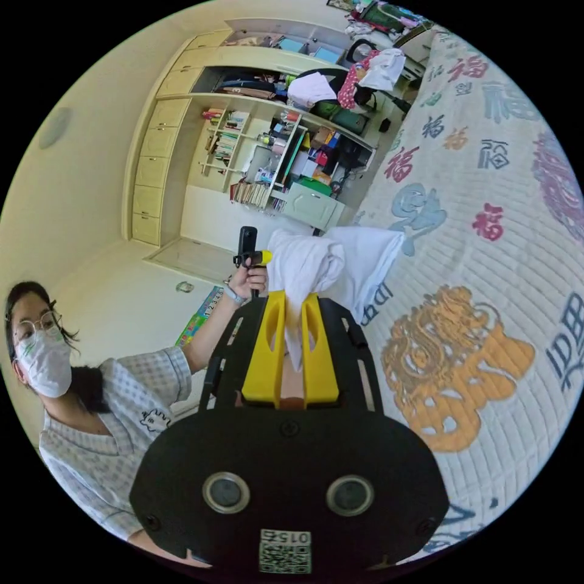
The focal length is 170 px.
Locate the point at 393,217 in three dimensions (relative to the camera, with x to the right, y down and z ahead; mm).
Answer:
(200, -158, 288)

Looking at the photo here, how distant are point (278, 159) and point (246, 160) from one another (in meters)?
0.557

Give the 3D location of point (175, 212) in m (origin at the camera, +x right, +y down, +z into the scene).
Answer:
(-1.633, -1.166, 1.885)

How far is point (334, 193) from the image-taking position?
74.48 inches

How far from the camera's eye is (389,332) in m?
0.227

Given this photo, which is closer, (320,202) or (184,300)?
(184,300)

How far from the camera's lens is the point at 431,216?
195 millimetres

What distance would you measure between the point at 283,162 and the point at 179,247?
1.739 meters

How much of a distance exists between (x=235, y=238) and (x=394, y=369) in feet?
8.225

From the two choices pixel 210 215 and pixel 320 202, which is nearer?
pixel 320 202

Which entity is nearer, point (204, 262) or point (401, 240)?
point (401, 240)

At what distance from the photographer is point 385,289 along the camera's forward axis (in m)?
0.259

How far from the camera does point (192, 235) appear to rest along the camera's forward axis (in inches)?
89.07

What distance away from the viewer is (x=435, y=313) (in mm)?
166

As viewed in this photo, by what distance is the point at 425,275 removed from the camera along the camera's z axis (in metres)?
0.194

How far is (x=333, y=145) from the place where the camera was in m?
1.238

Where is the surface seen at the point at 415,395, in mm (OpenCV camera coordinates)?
(145, 116, 152)

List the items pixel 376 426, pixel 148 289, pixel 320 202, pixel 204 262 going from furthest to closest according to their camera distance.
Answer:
1. pixel 204 262
2. pixel 320 202
3. pixel 148 289
4. pixel 376 426

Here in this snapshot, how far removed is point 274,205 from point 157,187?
1465 mm

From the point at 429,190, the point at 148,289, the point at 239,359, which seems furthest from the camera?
the point at 148,289

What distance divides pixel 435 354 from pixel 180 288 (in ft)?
5.963

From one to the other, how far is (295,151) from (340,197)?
0.799m

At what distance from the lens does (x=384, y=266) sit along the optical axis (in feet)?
0.874
